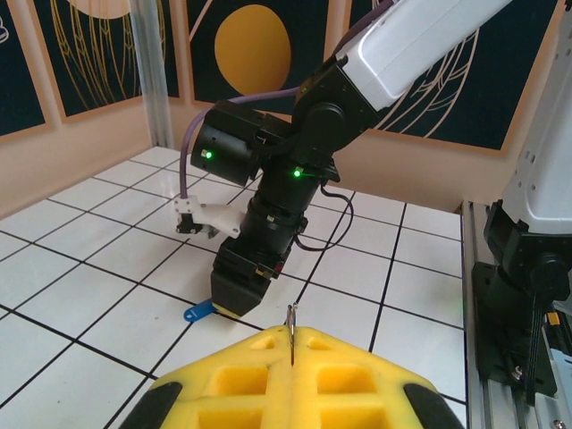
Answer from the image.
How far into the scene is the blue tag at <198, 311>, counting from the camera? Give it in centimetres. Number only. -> 42.1
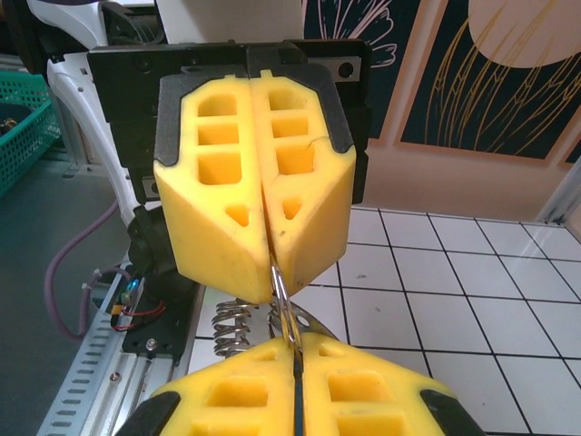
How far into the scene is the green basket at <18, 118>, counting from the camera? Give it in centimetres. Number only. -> 64.6
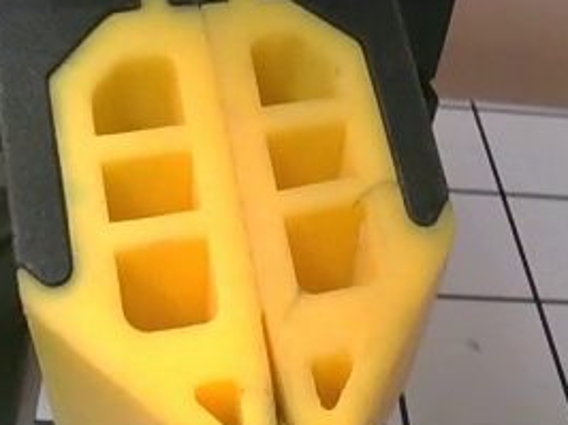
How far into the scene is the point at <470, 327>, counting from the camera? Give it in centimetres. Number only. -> 51.4
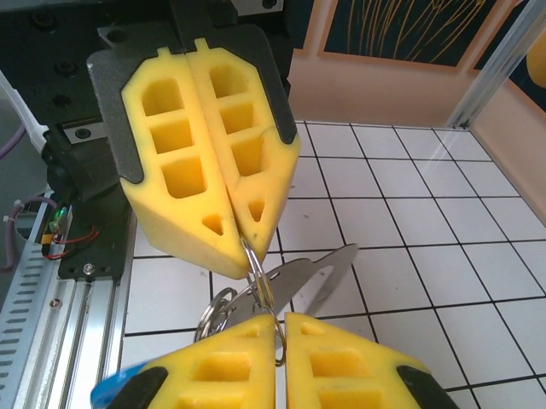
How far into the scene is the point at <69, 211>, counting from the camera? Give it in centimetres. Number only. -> 46.1
